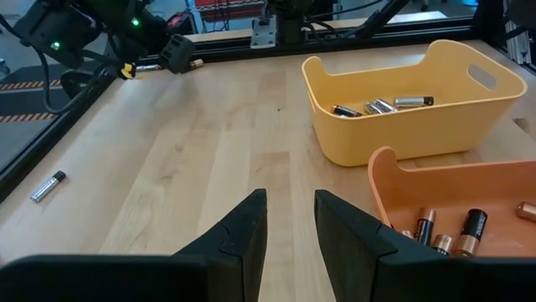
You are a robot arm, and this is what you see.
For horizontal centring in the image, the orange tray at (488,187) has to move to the left.
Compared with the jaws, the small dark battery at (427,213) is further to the right in the image.
